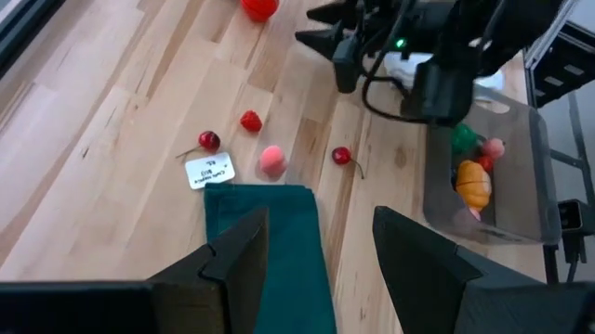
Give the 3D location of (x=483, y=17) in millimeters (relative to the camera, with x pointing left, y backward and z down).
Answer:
(-164, -264, -136)

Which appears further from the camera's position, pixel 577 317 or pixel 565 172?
pixel 565 172

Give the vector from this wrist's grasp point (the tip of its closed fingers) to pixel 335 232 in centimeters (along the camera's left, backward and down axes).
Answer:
(-3.3, -25.4, 5.6)

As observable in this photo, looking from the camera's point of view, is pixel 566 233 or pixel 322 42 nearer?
pixel 322 42

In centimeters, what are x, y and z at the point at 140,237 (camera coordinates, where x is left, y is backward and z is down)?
(16.0, -30.1, 6.9)

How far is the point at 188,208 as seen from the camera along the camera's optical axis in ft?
1.064

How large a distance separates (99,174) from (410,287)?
1.088 feet

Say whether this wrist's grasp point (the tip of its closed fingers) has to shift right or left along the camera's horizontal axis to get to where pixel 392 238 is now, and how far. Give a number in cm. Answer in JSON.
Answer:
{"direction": "right", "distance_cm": 1.8}

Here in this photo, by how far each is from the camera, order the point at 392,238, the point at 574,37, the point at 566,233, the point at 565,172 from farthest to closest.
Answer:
the point at 565,172 → the point at 574,37 → the point at 566,233 → the point at 392,238

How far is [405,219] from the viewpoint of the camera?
0.093m

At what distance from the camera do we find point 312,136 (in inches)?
15.75

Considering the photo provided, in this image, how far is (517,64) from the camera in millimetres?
596

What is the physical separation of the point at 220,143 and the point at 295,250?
0.503 feet

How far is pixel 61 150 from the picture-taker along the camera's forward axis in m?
0.308

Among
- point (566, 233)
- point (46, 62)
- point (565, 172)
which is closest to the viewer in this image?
point (46, 62)

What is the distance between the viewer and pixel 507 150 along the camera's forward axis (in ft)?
1.507

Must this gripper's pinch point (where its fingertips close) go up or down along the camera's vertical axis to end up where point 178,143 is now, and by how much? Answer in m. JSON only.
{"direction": "up", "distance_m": 0.050}

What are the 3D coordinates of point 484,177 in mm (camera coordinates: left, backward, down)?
(-256, -412, 11)

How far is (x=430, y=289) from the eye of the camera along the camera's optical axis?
2.75 inches

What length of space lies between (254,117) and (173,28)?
0.562ft

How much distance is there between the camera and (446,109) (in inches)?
12.48

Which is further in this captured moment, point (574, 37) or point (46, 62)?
point (574, 37)

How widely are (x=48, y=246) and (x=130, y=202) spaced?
0.077 meters

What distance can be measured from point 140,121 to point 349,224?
27.3 centimetres

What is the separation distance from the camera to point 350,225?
14.64 inches

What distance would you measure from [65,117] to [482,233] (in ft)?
1.623

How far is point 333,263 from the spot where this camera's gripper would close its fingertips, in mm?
257
